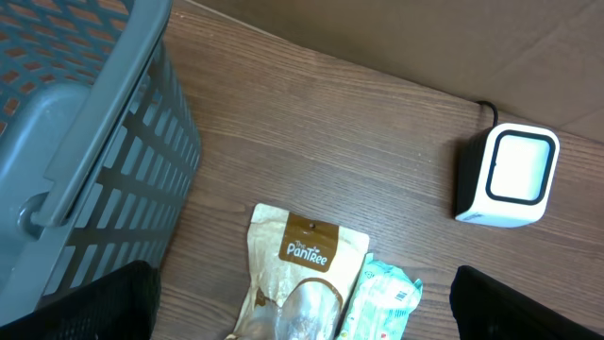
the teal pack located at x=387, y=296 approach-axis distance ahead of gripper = 0.197 m.
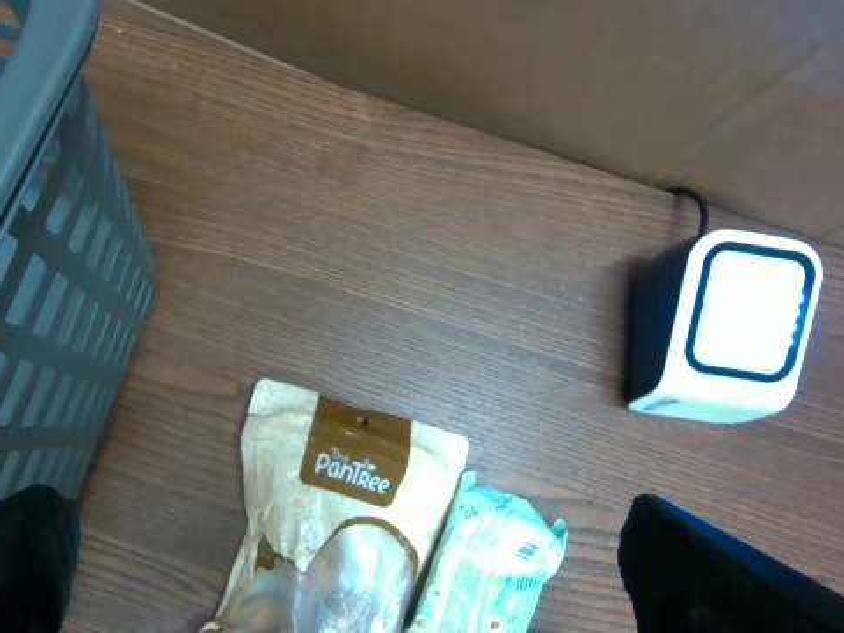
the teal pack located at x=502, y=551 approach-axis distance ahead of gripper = 0.197 m.
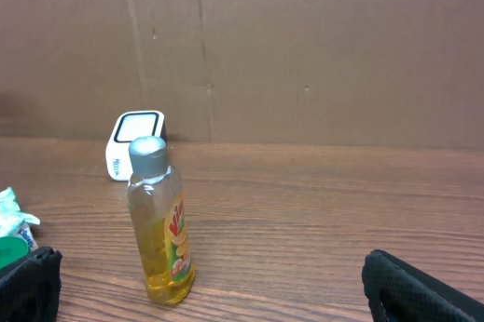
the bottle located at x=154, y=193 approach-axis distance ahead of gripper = 0.141 m.
